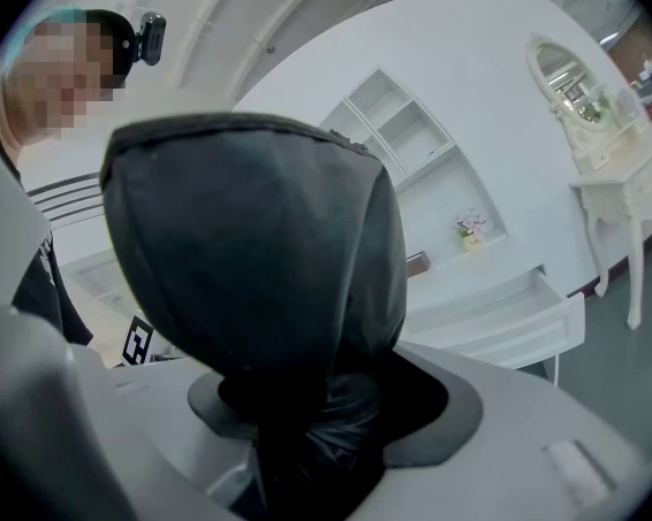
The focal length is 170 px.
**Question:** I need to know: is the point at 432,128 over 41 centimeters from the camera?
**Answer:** yep

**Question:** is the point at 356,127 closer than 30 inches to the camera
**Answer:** nope

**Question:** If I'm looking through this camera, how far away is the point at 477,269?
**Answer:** About 54.9 centimeters from the camera.

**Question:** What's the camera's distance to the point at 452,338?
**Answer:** Somewhere near 49.8 centimeters.

